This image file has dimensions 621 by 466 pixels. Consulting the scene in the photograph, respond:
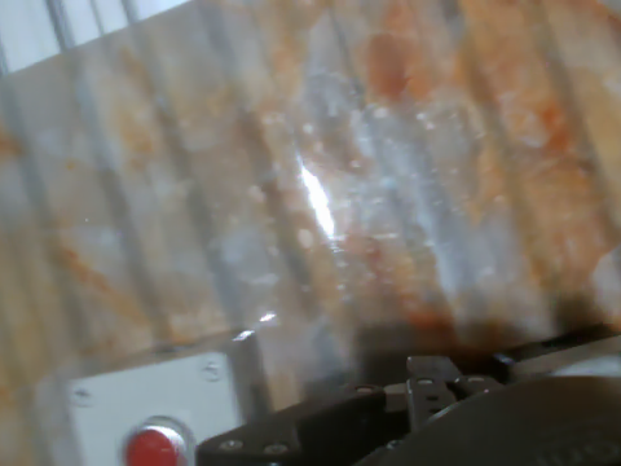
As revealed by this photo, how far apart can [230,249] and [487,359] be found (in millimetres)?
164

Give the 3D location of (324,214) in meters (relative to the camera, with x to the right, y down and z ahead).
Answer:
(0.008, -0.011, 0.348)

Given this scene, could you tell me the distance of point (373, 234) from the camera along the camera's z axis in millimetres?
346

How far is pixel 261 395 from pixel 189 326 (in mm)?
62

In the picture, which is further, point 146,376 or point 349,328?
point 349,328

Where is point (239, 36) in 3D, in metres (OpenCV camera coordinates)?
(-0.042, -0.118, 0.356)

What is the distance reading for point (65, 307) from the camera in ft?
1.17

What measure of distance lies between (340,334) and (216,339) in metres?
0.07

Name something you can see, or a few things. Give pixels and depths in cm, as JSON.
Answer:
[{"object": "white box", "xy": [155, 408], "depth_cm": 26.5}]

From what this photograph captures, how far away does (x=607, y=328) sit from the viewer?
1.085 feet

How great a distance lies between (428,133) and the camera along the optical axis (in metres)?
0.35

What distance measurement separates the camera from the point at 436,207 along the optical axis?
13.53 inches

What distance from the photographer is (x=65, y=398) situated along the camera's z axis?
13.97 inches

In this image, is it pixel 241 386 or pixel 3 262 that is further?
pixel 3 262

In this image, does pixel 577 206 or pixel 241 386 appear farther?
pixel 577 206

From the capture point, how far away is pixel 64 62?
0.36 metres

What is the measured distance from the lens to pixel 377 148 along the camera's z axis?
13.69 inches

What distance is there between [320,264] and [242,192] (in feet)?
0.21
